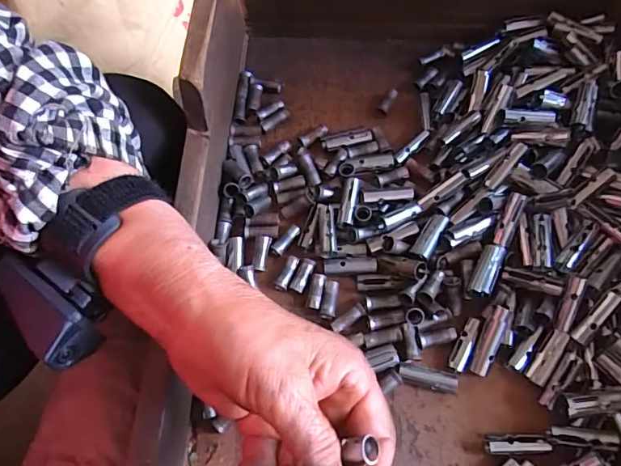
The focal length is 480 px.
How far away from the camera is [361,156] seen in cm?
36.8

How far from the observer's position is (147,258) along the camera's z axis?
0.779ft

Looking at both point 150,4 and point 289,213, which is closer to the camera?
point 289,213

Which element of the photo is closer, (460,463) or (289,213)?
(460,463)

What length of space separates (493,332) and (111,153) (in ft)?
0.826

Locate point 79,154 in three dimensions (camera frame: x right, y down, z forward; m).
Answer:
(-0.121, -0.041, 0.257)

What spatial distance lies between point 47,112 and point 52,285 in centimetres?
9.1

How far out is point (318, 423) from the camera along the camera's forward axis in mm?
203

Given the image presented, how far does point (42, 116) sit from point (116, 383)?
6.86 inches

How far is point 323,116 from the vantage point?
397mm

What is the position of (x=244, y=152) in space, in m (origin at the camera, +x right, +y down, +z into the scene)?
(-0.051, -0.063, 0.377)

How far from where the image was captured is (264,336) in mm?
213

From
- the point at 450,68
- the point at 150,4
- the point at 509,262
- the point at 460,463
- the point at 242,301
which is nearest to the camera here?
the point at 242,301

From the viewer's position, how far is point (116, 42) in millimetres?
570

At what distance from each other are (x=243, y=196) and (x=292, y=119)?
0.280ft

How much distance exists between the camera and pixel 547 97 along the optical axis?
1.113ft

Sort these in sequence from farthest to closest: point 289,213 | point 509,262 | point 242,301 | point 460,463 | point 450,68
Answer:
point 450,68 > point 289,213 > point 509,262 > point 460,463 > point 242,301

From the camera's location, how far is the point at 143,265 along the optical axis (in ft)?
0.779

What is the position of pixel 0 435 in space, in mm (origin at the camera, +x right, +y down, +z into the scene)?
(-406, 265, 645)

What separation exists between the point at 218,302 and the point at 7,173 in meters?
0.130

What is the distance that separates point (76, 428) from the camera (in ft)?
1.025

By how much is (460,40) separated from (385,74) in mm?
77

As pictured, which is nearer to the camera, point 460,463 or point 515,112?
point 460,463
